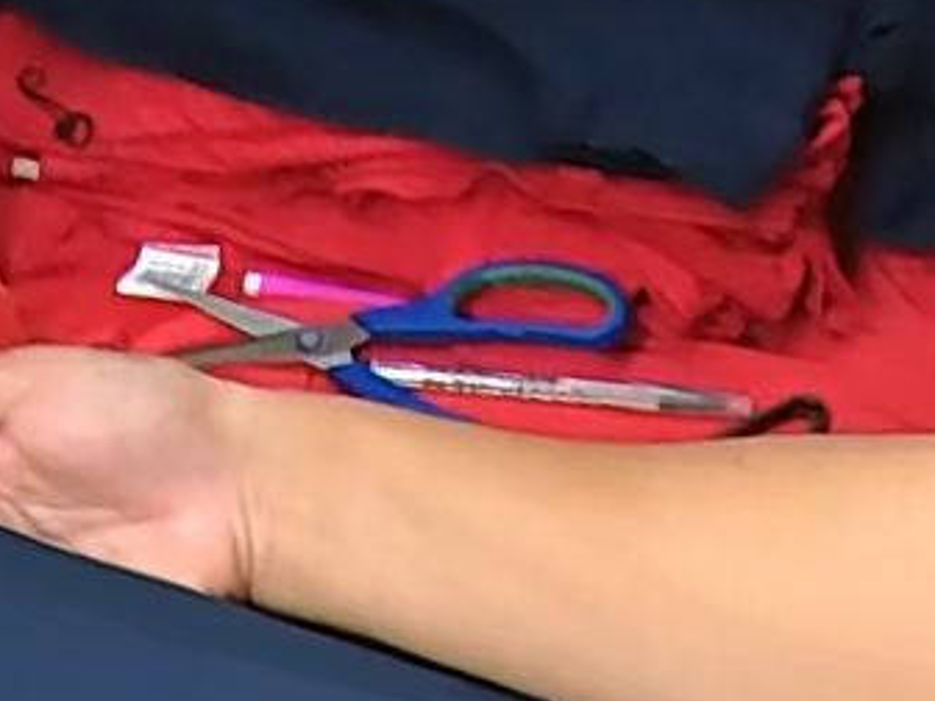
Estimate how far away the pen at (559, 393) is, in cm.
54.7
